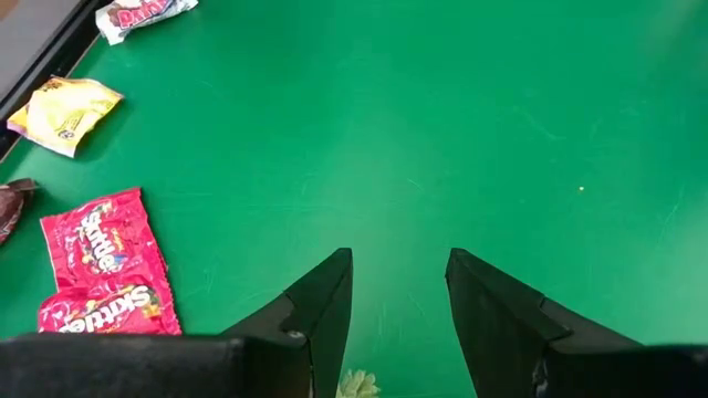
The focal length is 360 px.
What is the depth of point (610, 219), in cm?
26.7
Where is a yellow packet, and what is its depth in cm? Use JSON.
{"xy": [61, 111], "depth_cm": 30.8}
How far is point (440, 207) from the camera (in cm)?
27.6
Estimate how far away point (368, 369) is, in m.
0.23
